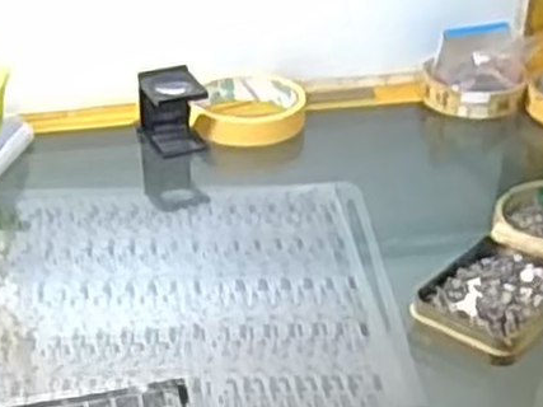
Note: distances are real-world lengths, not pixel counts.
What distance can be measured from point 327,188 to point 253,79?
16.6 centimetres

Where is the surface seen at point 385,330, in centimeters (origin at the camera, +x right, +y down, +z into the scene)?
(6.1, 6.8, 51.0)

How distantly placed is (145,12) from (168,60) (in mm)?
44

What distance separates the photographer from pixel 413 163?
32.27 inches

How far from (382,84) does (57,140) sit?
27.3 cm

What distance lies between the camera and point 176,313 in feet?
1.70

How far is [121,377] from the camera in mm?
467

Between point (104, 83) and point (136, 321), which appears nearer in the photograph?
point (136, 321)

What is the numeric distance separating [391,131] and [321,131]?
0.193 ft

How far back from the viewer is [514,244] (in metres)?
0.56

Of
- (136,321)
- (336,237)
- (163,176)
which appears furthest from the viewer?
(163,176)

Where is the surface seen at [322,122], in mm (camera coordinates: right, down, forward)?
(42, -68, 807)

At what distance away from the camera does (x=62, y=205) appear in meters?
0.62

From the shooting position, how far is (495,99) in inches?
29.57

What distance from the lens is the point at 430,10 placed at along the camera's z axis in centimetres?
79.2

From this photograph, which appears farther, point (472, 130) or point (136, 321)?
point (472, 130)

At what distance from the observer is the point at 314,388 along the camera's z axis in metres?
0.47

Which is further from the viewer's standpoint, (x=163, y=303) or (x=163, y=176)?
(x=163, y=176)

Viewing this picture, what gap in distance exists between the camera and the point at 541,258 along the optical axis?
0.55 meters

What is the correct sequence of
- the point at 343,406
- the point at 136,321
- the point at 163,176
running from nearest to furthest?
1. the point at 343,406
2. the point at 136,321
3. the point at 163,176

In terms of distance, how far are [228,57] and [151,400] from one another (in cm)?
42.2

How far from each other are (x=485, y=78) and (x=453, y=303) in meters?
0.31

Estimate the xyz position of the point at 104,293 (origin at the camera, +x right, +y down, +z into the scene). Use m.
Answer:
(-0.094, 0.051, 0.532)
